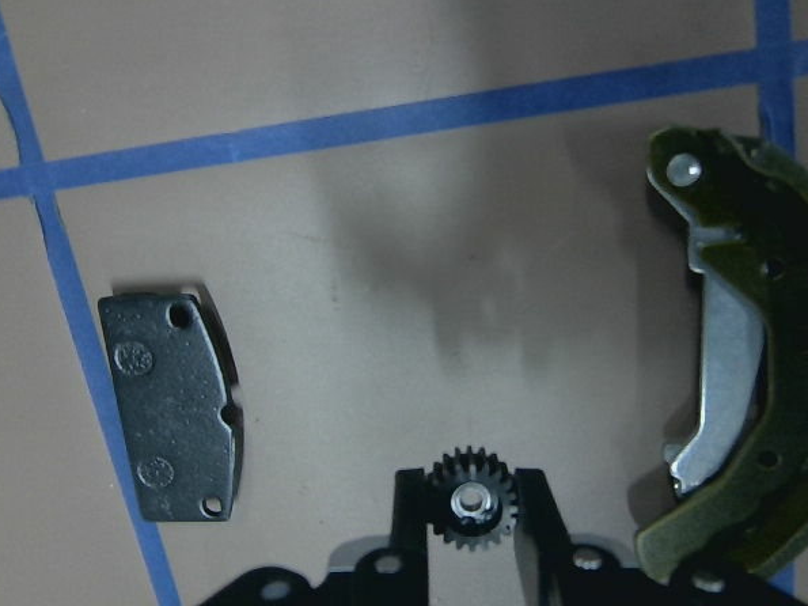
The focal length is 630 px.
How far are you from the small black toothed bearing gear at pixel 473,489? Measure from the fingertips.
1.6 cm.
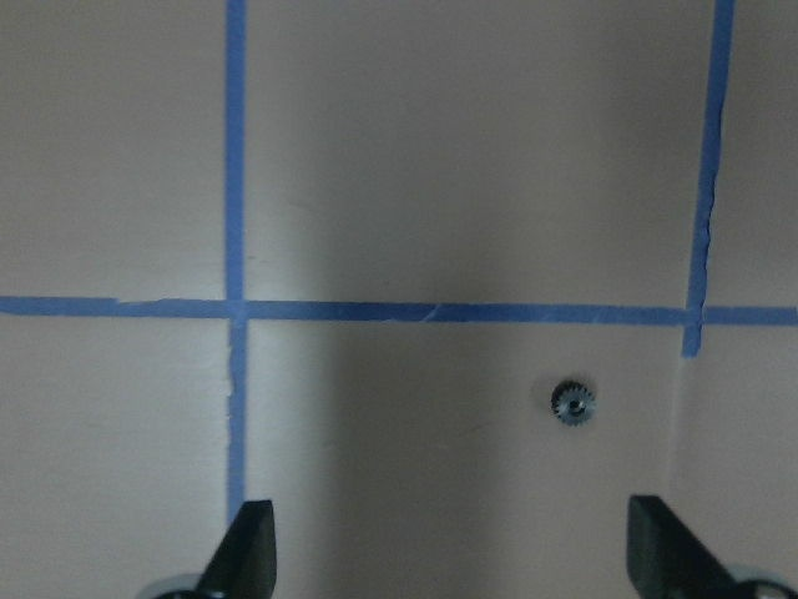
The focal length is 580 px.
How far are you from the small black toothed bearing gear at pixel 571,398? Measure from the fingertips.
16.9 cm.
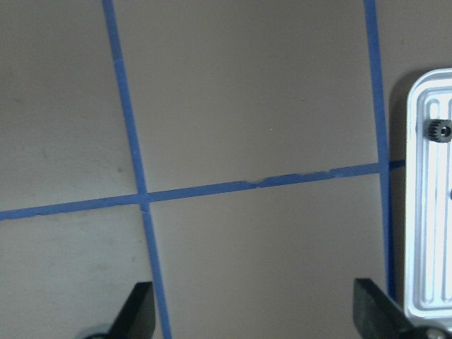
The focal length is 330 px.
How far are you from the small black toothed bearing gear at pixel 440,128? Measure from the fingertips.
25.7 cm.
